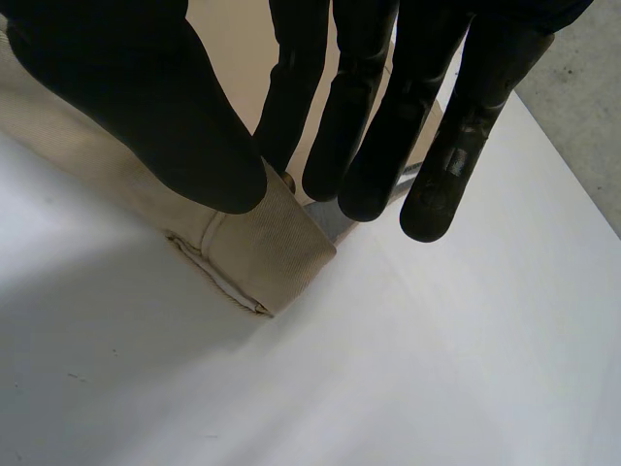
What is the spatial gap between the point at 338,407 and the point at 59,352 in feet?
0.53

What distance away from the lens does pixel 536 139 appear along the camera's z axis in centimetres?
61.0

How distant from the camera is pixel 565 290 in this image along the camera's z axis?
46.2 centimetres

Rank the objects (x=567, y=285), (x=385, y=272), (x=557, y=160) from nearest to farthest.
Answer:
(x=385, y=272) < (x=567, y=285) < (x=557, y=160)

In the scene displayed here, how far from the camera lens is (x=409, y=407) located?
10.83 inches

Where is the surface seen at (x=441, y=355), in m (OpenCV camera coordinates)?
(0.109, 0.101, 0.306)

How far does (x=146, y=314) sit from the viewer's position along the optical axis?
201 mm

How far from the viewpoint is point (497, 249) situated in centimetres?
41.6

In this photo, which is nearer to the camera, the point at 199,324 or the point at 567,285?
the point at 199,324

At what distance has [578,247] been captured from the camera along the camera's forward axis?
1.763 ft

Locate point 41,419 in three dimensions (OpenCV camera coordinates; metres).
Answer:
(-0.120, 0.085, 0.170)

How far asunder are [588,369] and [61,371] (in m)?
0.50

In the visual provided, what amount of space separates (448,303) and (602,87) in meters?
0.50

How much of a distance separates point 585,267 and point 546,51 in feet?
1.15

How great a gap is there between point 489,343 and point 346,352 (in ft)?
0.54

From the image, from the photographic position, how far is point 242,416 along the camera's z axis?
0.692 ft

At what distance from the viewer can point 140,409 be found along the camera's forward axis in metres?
0.19

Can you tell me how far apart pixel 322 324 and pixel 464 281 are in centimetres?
16.9

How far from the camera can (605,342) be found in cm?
46.4

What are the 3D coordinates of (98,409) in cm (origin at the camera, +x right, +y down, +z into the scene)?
(-10.0, 8.6, 18.1)

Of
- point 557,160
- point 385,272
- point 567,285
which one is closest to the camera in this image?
point 385,272

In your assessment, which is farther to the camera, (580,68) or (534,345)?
(580,68)
